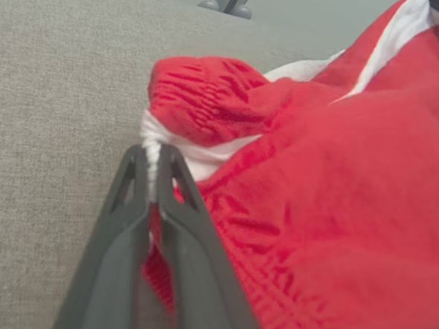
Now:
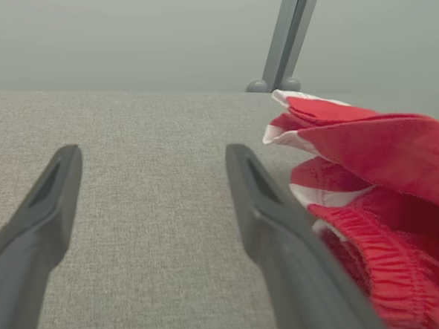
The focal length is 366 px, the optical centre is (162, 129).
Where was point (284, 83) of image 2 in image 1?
[236, 10]
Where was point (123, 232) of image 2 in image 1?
[30, 161]
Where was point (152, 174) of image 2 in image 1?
[81, 87]
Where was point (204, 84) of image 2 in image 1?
out of view
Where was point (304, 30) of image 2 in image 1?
out of view
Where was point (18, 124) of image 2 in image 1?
out of view
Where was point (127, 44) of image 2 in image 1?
out of view
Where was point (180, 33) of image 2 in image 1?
out of view
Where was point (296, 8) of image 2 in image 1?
out of view
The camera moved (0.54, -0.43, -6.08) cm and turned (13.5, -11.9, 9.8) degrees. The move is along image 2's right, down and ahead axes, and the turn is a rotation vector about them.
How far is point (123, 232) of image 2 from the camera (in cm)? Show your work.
Same point in image 1: (30, 161)
Lens distortion: small
With the camera's turn undone = (30, 161) rotated by (-13.5, 11.9, -9.8) degrees = (121, 264)
Shift in y = 264 - 232 = 32 px
Pixels from centre = 264 - 129 = 135 px
Depth = (focal length * move down - pixels from centre * move ahead) / shift = (366 * (-0.43) - 135 * (-6.08)) / 32 = (-157.38 - (-820.8)) / 32 = 663.42 / 32 = 20.7 cm
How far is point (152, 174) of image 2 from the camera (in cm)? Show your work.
Same point in image 1: (81, 87)
Lens distortion: small
With the camera's turn undone = (81, 87) rotated by (-13.5, 11.9, -9.8) degrees = (160, 181)
Shift in x = 160 - 152 = 8 px, too small to triangulate
Depth: about 26.2 cm
